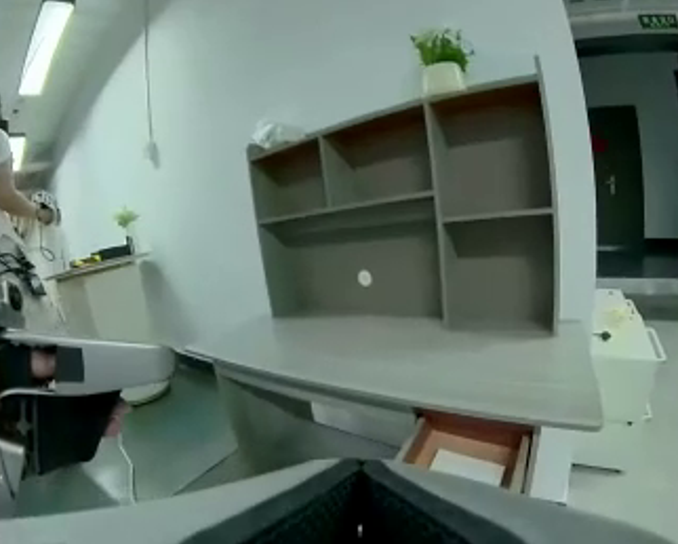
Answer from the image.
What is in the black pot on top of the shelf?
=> The pot is white; a green plant.
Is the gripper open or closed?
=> The gripper looks closed, with its dark jaws meeting at the bottom of the view.
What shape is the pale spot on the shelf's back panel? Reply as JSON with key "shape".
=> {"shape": "round"}
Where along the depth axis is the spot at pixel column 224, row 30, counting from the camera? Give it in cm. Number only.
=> 118.9
